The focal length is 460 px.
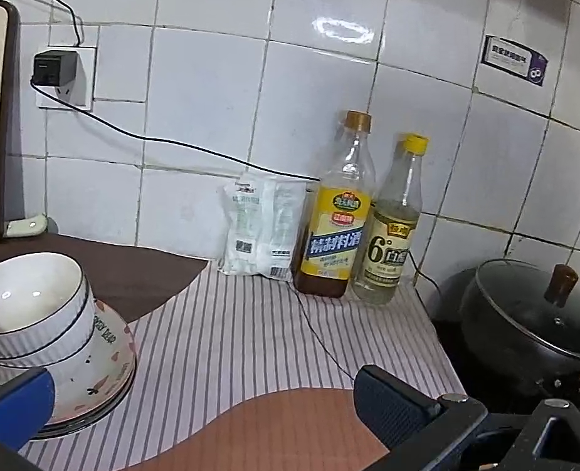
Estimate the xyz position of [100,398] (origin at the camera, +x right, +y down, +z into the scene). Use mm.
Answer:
(-159, 140, 359)

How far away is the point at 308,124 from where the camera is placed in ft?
2.12

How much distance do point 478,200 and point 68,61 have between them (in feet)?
2.08

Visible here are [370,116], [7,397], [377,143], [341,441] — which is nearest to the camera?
[7,397]

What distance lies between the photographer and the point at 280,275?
685 mm

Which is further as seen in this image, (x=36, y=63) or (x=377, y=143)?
(x=377, y=143)

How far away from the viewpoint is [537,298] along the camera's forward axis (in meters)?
0.58

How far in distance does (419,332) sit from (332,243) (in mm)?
182

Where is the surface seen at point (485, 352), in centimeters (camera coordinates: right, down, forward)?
(26.1, 14.7, 56.5)

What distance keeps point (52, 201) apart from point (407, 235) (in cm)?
53.4

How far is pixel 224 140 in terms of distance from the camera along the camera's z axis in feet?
2.12

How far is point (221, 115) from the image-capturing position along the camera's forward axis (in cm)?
63.0

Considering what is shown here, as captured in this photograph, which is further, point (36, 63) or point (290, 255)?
point (290, 255)

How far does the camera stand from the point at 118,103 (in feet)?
1.99

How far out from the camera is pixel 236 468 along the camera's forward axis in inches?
14.93

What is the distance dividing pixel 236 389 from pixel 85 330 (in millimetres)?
182

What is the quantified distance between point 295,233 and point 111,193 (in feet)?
0.92

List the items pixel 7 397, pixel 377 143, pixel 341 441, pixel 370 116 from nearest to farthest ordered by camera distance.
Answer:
pixel 7 397, pixel 341 441, pixel 370 116, pixel 377 143

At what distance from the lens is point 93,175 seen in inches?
25.54

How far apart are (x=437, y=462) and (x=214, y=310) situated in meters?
0.54

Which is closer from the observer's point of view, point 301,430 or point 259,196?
point 301,430

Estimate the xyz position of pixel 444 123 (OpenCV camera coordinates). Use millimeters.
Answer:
(232, -165, 654)

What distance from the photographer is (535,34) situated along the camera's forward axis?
596 mm
